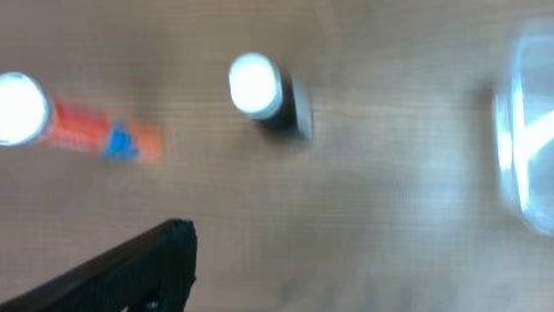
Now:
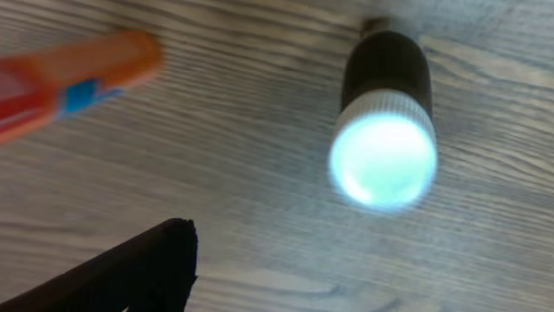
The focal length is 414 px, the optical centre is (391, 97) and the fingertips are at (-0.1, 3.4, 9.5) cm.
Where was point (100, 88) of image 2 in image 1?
[132, 140]
